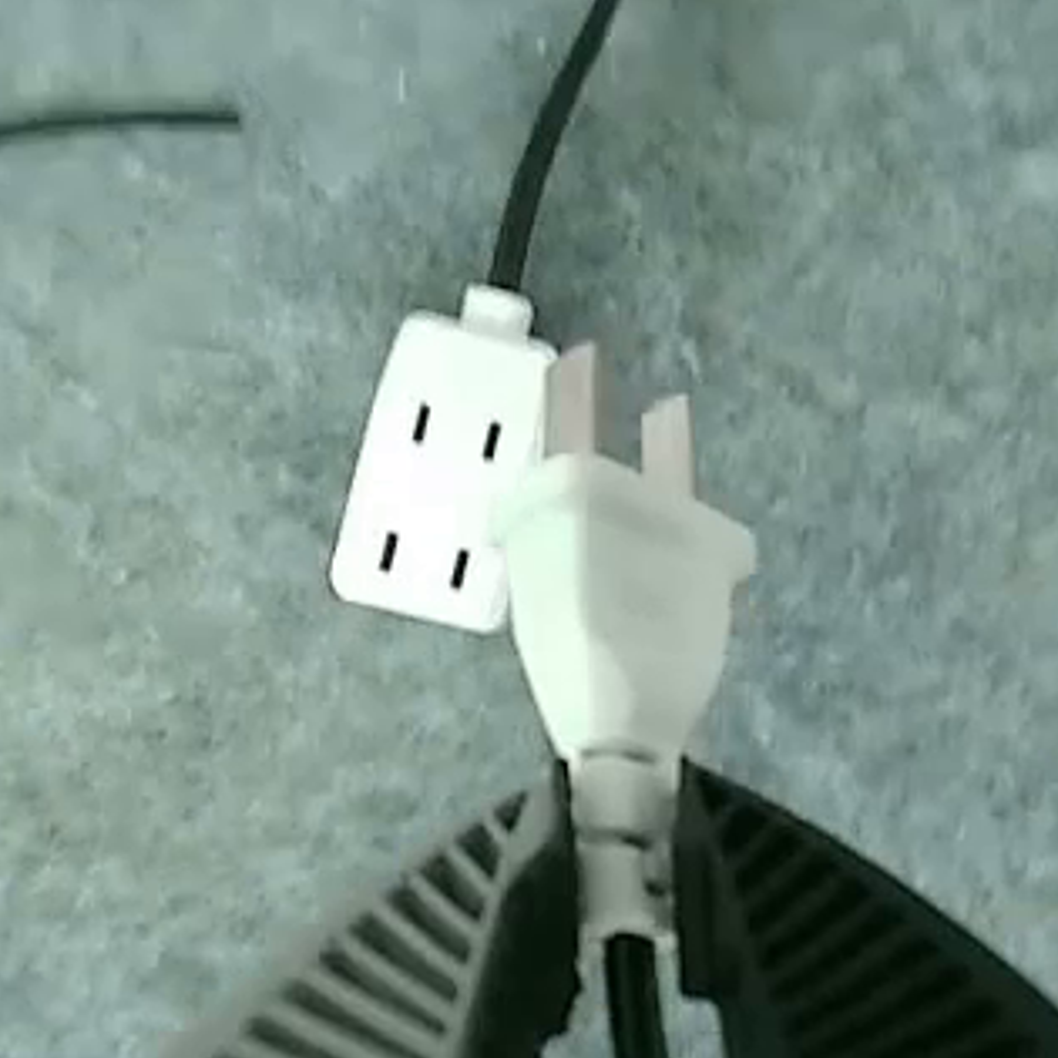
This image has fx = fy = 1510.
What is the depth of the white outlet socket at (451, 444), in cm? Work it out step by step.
Actual span ≈ 5.8 cm
Edges: (412, 614), (488, 291)
Span in pixels = √((488 − 412)² + (614 − 291)²) = 332 px
Depth = focal length × actual span / span in pixels = 1510 × 5.8 / 332 = 26.4 cm
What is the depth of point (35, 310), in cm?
26.8
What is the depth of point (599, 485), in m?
0.150
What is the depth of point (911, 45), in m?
0.273
